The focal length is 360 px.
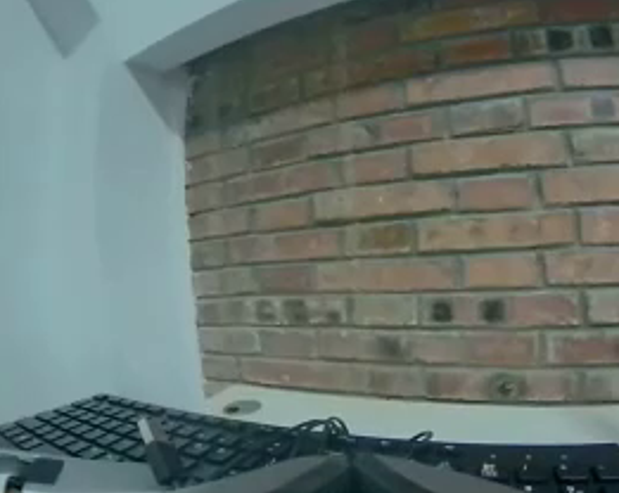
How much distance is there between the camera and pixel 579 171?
41.2cm

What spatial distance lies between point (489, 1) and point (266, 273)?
23.00 inches

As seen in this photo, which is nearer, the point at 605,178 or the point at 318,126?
the point at 605,178

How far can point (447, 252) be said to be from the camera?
1.626 ft

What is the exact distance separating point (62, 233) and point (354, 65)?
0.559m

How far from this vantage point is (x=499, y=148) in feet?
1.525

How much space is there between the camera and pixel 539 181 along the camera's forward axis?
438 mm

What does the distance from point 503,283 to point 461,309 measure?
0.072 metres

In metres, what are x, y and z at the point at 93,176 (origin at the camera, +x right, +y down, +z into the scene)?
(-0.379, -0.128, 0.596)

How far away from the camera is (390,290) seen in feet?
1.751

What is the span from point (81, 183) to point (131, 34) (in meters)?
0.289

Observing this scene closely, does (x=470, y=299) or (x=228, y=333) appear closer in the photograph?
(x=470, y=299)

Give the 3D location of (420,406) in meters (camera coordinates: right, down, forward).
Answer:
(0.164, 0.239, 0.485)

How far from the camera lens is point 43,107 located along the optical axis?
22.18 inches

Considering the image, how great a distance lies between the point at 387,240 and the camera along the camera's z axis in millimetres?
539

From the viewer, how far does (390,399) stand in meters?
0.526

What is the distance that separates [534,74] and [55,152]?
0.771 metres

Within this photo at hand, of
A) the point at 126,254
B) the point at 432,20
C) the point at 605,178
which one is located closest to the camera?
the point at 605,178

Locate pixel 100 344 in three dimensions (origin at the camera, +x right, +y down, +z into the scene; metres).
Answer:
(-0.365, 0.161, 0.574)

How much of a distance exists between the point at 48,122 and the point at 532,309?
2.749 ft

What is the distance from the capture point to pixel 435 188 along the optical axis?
1.664 ft

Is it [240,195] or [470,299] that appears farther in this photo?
[240,195]

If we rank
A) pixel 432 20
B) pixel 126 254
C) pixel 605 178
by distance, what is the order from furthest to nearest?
1. pixel 126 254
2. pixel 432 20
3. pixel 605 178
